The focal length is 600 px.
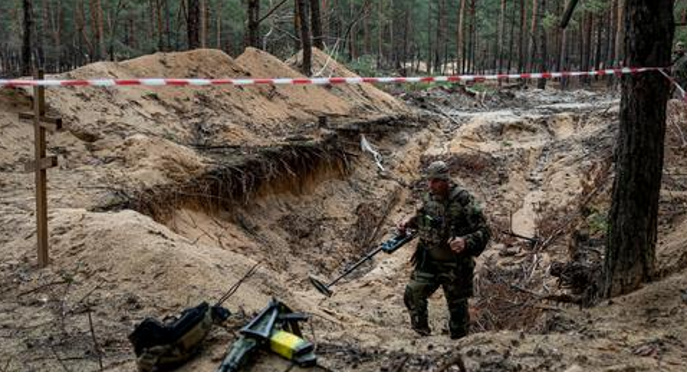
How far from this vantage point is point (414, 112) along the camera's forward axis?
674 inches

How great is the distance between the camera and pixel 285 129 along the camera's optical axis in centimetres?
1162

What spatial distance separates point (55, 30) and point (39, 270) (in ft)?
137

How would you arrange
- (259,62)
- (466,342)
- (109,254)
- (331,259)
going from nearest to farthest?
(466,342) → (109,254) → (331,259) → (259,62)

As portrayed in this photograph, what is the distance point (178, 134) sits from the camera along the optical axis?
32.3ft

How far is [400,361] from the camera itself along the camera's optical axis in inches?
145

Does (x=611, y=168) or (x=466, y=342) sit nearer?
(x=466, y=342)

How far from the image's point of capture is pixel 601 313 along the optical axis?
4699 mm

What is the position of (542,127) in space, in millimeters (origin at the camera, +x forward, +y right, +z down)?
(15423, 5102, -1502)

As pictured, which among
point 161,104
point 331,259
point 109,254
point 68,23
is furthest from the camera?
point 68,23

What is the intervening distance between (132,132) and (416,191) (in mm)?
5507

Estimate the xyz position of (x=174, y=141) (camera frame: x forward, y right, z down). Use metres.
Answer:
(9.41, -2.60, -0.68)

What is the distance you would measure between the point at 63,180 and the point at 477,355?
5862 millimetres

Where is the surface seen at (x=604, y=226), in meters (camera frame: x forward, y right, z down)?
(7.22, 3.16, 0.49)

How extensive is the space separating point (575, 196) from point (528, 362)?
7.15m

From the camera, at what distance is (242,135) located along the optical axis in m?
10.3

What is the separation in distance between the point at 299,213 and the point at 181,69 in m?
4.63

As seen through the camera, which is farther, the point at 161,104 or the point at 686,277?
the point at 161,104

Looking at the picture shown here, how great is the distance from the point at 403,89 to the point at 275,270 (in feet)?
49.1

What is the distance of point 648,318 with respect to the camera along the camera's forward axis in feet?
14.6

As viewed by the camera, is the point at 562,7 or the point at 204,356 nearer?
the point at 204,356

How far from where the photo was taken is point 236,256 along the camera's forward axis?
20.3ft

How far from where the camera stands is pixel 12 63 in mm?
44758
